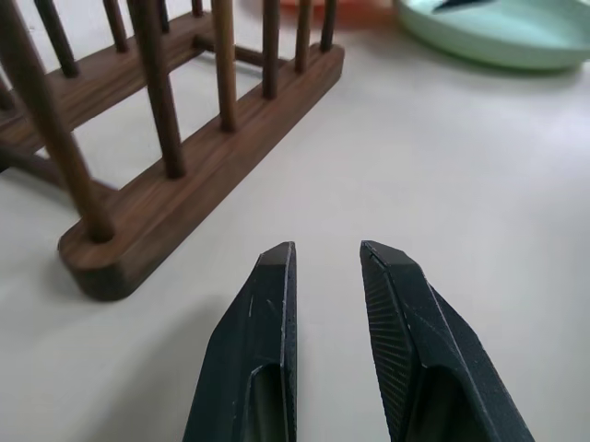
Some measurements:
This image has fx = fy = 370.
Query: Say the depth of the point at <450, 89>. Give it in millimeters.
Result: 264 mm
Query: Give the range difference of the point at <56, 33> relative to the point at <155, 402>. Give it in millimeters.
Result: 88 mm
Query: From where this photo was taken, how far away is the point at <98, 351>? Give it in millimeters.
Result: 115 mm
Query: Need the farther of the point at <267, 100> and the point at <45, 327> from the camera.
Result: the point at <267, 100>
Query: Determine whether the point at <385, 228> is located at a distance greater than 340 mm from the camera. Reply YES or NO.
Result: NO
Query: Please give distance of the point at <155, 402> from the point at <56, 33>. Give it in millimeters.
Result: 199 mm
